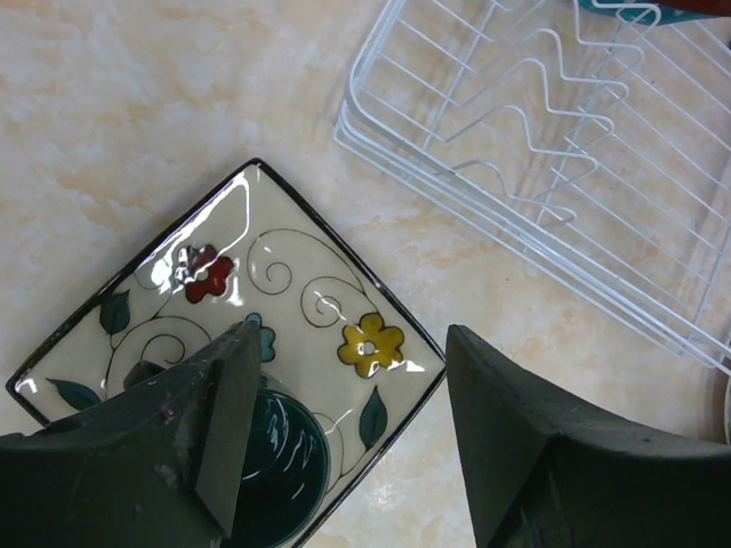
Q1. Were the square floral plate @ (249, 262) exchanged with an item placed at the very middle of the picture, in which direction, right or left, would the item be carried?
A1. left

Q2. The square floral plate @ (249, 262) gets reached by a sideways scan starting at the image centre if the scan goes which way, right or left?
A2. left

